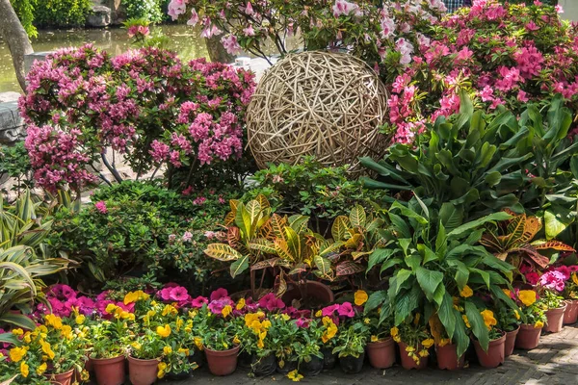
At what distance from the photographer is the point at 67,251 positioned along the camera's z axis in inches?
190

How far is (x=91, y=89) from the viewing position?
5625mm

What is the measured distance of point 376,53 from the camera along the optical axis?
5.99 metres

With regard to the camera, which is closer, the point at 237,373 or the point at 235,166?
the point at 237,373

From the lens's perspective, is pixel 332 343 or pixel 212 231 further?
pixel 212 231

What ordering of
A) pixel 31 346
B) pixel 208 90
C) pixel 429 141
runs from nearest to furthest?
pixel 31 346
pixel 429 141
pixel 208 90

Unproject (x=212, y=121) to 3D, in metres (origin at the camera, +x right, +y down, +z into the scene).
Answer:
(-0.56, -0.52, 5.61)

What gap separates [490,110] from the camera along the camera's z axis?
5.57 metres

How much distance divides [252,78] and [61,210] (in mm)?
1974

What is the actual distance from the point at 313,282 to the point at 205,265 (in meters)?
0.68

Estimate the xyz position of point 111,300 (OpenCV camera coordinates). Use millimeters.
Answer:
(-1077, 656, 4629)

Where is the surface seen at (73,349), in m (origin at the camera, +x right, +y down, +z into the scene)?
(-1.13, 0.83, 4.02)

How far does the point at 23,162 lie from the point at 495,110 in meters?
3.42

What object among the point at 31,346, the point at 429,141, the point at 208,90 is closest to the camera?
the point at 31,346

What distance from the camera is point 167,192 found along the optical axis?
18.1 feet

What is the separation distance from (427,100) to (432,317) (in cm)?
214

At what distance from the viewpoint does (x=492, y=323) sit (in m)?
4.22

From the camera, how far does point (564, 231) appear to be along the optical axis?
16.6ft

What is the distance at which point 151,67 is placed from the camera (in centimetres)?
591

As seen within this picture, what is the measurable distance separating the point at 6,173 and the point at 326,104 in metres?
2.84

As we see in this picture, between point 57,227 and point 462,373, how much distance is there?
262 cm

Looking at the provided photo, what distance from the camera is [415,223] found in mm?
4445
